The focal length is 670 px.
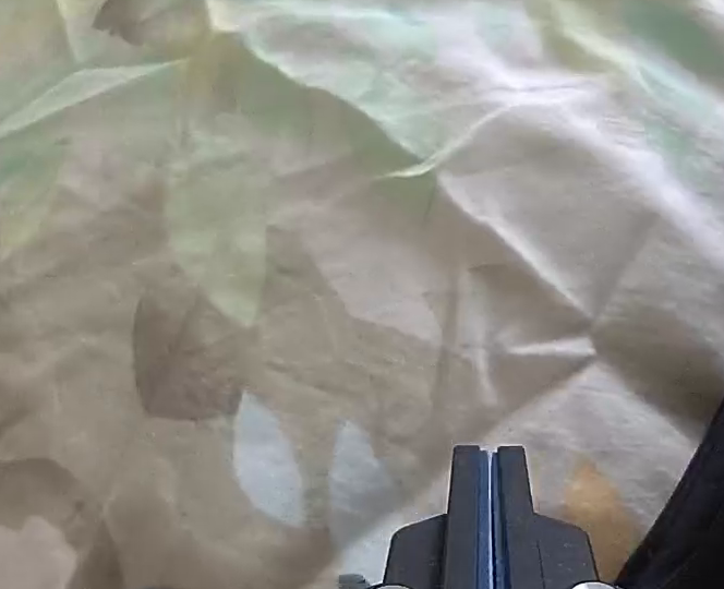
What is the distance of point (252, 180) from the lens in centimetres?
18.1

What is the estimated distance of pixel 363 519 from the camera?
14.1 cm

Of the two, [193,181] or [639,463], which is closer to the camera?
[639,463]

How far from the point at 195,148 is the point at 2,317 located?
0.073 m

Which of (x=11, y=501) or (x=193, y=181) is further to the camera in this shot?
(x=193, y=181)

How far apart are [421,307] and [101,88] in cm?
12.8

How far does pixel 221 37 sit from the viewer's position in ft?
0.670

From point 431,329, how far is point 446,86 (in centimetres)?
7.7

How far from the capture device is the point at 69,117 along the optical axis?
0.197 meters

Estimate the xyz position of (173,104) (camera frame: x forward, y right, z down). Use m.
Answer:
(0.195, -0.059, -0.057)

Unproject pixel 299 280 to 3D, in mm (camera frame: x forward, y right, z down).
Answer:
(167, -16, -3)

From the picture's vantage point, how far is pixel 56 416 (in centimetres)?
15.7

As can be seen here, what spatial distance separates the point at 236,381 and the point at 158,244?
45 millimetres

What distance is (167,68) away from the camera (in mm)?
201

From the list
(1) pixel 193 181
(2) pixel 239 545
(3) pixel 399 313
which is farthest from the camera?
(1) pixel 193 181

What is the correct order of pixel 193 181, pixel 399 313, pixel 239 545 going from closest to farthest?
pixel 239 545, pixel 399 313, pixel 193 181

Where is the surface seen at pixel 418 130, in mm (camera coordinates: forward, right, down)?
(184, 15, -46)

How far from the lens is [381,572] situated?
0.135 m

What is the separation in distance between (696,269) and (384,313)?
0.083 metres

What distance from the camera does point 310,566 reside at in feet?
0.447

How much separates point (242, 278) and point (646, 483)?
11.0cm

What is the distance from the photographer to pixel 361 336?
16.0cm

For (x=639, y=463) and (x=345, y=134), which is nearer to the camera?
(x=639, y=463)
